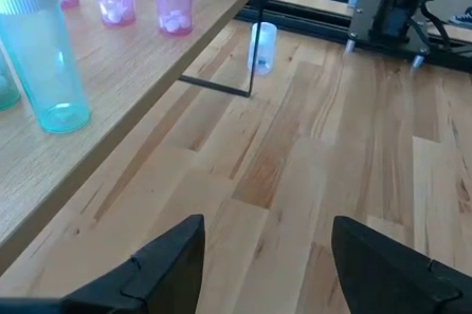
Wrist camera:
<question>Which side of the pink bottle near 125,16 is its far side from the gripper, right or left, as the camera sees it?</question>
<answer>left</answer>
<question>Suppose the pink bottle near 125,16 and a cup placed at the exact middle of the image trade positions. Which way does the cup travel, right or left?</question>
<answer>left</answer>
